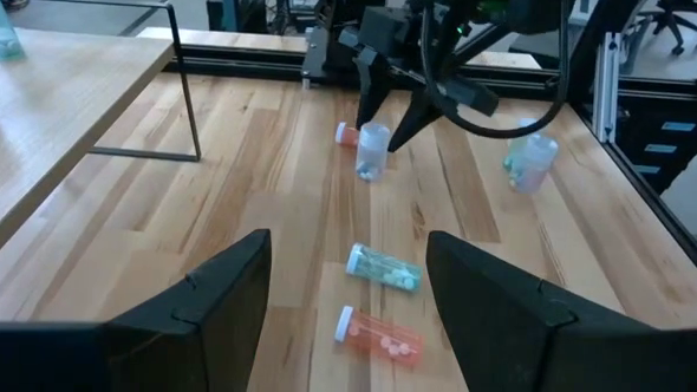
How far does the arm still need to advance before the fingertips are even with the white cap at column 344, row 321?
14.3 centimetres.

what's the side-to-side gap from the fingers to the orange bottle at column 364, row 332
Right 2.4 centimetres.

Q: Based on the wrist camera image, which vertical direction must the end effector shift to point directly at the white cap at column 344, row 321?
Down.

The orange bottle at column 364, row 332 relative to the end effector axis, up/down, as seen from the wrist camera?
Down 16.1 centimetres.

